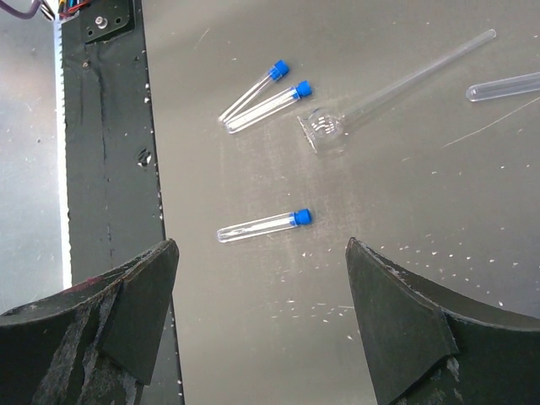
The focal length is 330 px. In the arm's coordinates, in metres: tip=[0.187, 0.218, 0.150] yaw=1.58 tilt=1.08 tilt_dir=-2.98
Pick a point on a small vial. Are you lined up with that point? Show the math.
Small vial: at (289, 96)
Spot straight below the gripper: (308, 258)
Error right in the picture ≈ -0.014 m
Error up in the picture ≈ 0.146 m
Picture right, in the arm's axes = (cos(yaw), sin(yaw)) = (cos(1.58), sin(1.58)) = (-0.009, 1.000)
Picture up, in the arm's axes = (-sin(yaw), cos(yaw)) = (-1.000, -0.009)
Move = error right × picture right + error up × picture up = -0.014 × (-0.009, 1.000) + 0.146 × (-1.000, -0.009) = (-0.146, -0.015) m
Target = tip + move = (0.187, 0.218) + (-0.146, -0.015) = (0.041, 0.203) m
Distance to move = √((-0.146)² + (-0.015)²) = 0.147 m
Lined up (within 0.02 m)? 0.147 ≥ 0.02, so no
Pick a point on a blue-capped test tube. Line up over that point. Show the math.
Blue-capped test tube: at (289, 219)
Spot straight below the gripper: (308, 258)
Error right in the picture ≈ -0.015 m
Error up in the picture ≈ 0.032 m
Picture right, in the arm's axes = (cos(yaw), sin(yaw)) = (cos(1.58), sin(1.58)) = (-0.009, 1.000)
Picture up, in the arm's axes = (-sin(yaw), cos(yaw)) = (-1.000, -0.009)
Move = error right × picture right + error up × picture up = -0.015 × (-0.009, 1.000) + 0.032 × (-1.000, -0.009) = (-0.032, -0.015) m
Target = tip + move = (0.187, 0.218) + (-0.032, -0.015) = (0.155, 0.203) m
Distance to move = √((-0.032)² + (-0.015)²) = 0.035 m
Lined up to begin with (within 0.02 m)? 0.035 ≥ 0.02, so no
